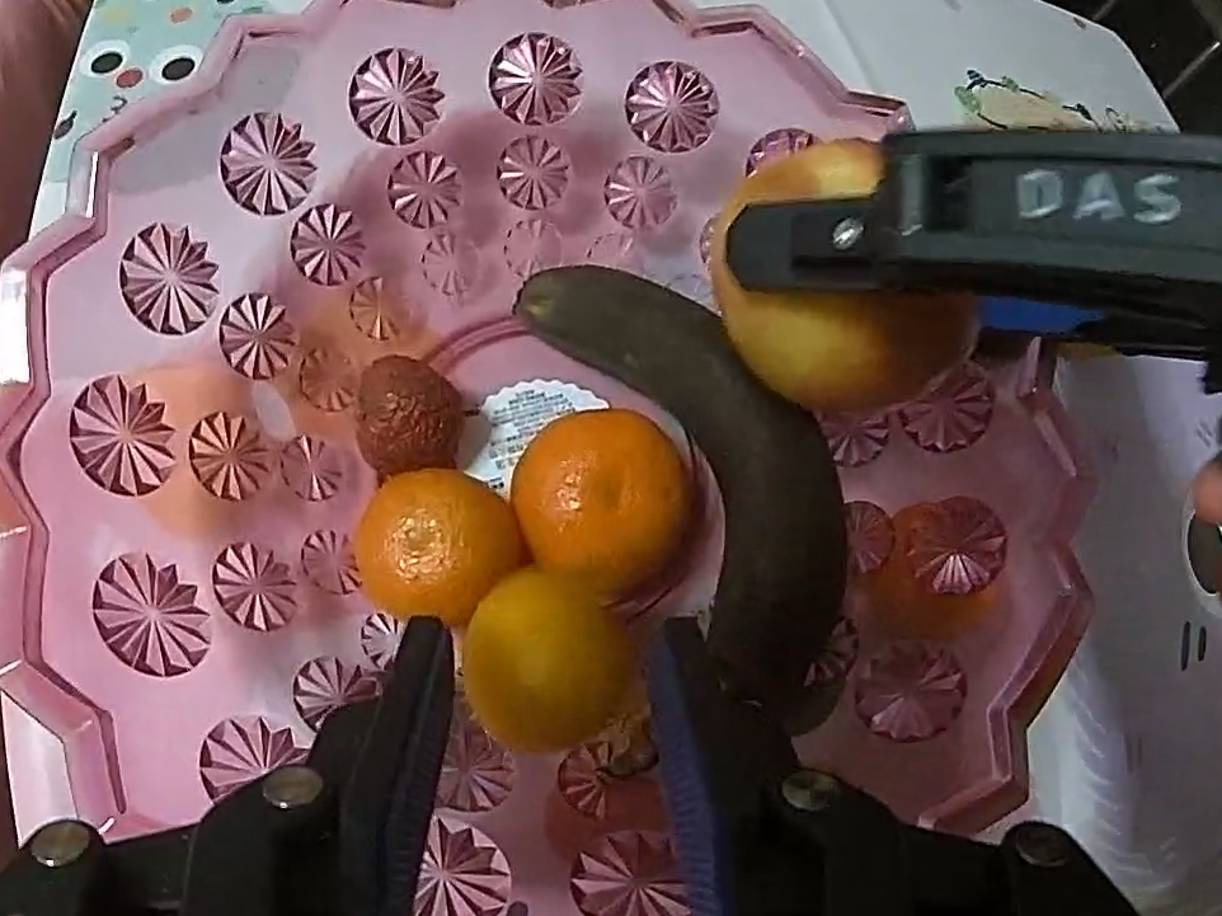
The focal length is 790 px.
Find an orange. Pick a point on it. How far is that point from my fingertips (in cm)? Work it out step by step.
Where the fingertips would meet: at (539, 651), depth ≈ 13.1 cm
Orange: at (548, 656), depth ≈ 16.3 cm
Ahead = object depth − fingertip depth = 16.3 − 13.1 = 3.2 cm
Right of the fingertips ≈ 0.2 cm
Down from the fingertips ≈ 1.0 cm
Total distance = √(ahead² + right² + down²) = √(3.2² + 0.2² + 1.0²) = 3.4 cm
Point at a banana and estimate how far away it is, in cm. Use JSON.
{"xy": [723, 461], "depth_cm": 20.4}
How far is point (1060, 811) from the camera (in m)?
0.22
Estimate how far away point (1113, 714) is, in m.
0.23
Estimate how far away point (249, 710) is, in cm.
15.9
